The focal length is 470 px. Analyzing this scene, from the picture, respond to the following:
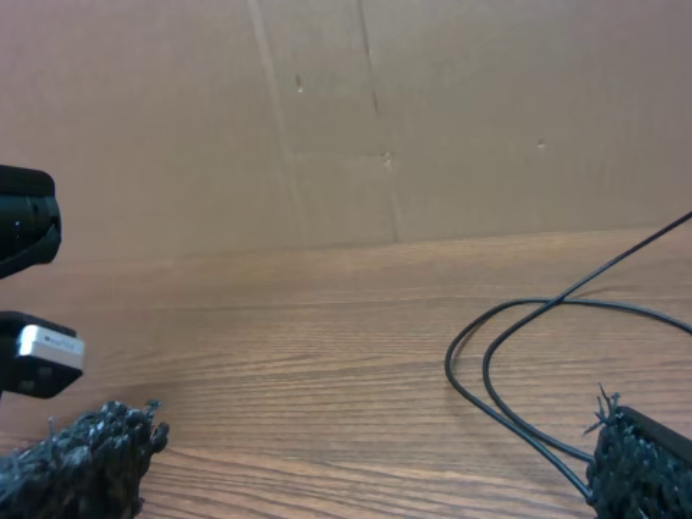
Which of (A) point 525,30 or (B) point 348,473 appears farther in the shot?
(A) point 525,30

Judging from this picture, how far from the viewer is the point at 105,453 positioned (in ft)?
0.269

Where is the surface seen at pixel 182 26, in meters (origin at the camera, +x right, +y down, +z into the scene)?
(-0.214, -0.306, 0.624)

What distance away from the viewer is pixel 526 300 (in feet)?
1.483

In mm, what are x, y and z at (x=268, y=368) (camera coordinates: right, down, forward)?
(-72, 103, 447)

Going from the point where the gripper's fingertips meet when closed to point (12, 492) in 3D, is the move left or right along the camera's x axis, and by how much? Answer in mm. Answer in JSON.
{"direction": "left", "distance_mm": 49}

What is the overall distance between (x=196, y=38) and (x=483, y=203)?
17.10 inches

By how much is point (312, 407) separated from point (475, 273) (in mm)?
247

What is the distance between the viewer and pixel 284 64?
60.1cm

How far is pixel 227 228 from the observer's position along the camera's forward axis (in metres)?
0.741

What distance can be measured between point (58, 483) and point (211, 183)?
0.678m

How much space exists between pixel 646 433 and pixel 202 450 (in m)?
0.352

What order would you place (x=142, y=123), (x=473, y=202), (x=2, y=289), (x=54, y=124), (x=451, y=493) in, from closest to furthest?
(x=451, y=493)
(x=473, y=202)
(x=142, y=123)
(x=54, y=124)
(x=2, y=289)

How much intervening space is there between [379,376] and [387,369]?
0.033ft

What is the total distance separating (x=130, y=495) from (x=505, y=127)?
0.549m

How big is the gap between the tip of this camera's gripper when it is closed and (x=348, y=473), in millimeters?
247

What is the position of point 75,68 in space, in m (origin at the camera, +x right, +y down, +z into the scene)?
(-0.393, -0.279, 0.704)

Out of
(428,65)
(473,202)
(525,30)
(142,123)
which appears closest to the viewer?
(525,30)

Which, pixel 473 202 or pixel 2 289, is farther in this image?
pixel 2 289

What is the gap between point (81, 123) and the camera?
0.744 m

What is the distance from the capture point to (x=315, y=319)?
0.512 m

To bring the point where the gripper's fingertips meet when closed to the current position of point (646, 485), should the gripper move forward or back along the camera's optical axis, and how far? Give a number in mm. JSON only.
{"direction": "back", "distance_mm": 18}

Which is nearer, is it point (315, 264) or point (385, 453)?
point (385, 453)

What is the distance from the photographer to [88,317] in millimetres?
643

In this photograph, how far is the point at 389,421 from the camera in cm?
35.0

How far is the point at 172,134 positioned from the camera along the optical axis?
0.700 m

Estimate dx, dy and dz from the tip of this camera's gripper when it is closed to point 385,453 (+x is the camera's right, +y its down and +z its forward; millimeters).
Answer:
(22, 100, 229)
